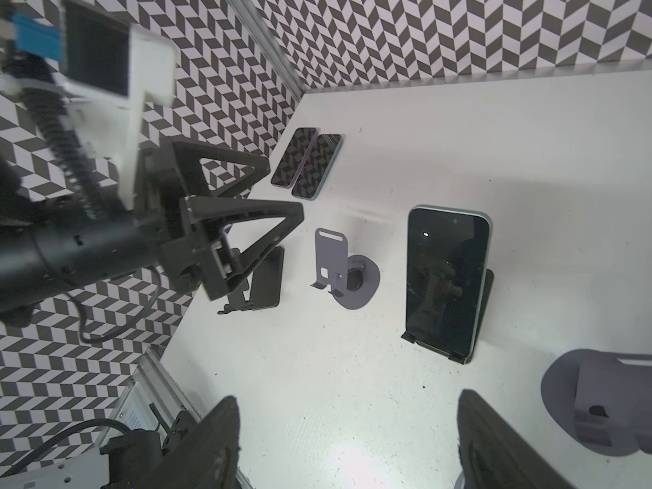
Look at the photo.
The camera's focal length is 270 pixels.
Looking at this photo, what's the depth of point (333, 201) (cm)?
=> Approximately 52.7 centimeters.
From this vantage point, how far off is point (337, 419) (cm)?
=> Maybe 36.4 centimeters.
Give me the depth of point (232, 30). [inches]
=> Close to 24.5 inches.
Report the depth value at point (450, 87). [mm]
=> 484 millimeters from the camera.
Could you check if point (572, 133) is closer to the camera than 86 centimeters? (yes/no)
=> yes
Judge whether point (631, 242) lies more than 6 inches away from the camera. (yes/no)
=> yes
